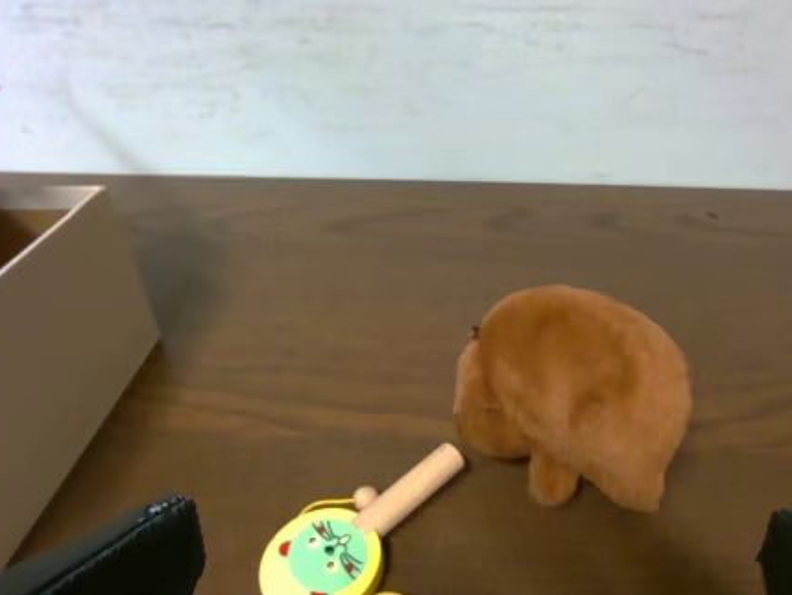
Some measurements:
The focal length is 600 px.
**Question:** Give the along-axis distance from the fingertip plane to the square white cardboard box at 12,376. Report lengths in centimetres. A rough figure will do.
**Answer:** About 15 centimetres

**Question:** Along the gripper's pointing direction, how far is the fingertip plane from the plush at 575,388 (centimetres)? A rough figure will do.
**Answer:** About 14 centimetres

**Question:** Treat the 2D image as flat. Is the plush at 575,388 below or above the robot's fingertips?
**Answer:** Above

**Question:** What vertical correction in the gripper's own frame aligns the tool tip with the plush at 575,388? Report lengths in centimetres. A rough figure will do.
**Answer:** 5 centimetres down

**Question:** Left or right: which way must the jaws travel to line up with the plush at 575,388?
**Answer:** Right

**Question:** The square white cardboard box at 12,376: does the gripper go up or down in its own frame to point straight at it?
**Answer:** Down

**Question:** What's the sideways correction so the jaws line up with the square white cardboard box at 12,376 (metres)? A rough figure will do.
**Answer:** 0.20 metres to the left

